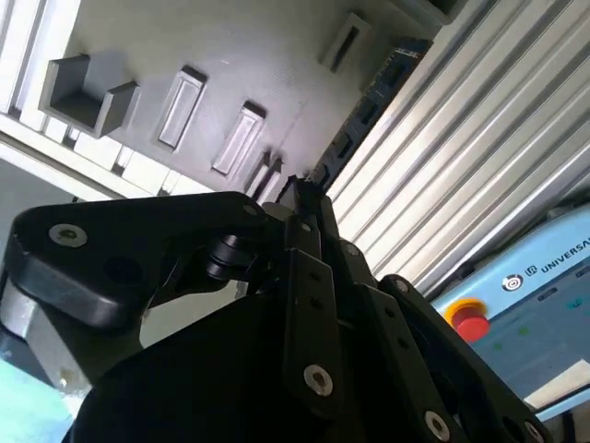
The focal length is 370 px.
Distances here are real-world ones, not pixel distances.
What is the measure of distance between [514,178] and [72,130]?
35.4 centimetres

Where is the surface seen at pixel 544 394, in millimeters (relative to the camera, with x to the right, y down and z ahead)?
(268, 186, 387)

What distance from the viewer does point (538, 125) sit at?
0.909 feet

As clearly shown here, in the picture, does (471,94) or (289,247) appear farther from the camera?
(471,94)

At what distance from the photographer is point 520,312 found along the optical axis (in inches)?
13.08

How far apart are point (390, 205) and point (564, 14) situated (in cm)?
17.3

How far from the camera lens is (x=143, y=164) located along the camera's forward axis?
28.7 cm

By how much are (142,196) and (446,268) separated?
0.918ft

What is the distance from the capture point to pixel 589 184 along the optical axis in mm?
302

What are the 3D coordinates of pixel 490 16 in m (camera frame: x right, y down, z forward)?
(0.132, -0.137, 0.241)

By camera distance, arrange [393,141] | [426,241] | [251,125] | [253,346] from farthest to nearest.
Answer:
[426,241] > [393,141] > [251,125] > [253,346]

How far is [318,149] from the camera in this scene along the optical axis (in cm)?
27.6

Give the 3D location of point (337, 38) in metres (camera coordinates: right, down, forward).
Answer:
(0.029, -0.121, 0.240)

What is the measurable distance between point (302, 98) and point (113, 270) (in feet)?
0.706

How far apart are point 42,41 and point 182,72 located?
0.325ft

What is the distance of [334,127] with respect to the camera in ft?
0.882

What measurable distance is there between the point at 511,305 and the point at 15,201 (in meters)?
0.440

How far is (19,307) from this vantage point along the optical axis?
68mm

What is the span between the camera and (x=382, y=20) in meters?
0.236

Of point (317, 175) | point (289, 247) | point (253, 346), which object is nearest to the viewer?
point (253, 346)

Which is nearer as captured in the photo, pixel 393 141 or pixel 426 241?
pixel 393 141

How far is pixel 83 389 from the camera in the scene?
0.196 ft

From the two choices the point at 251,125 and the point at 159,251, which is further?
the point at 251,125
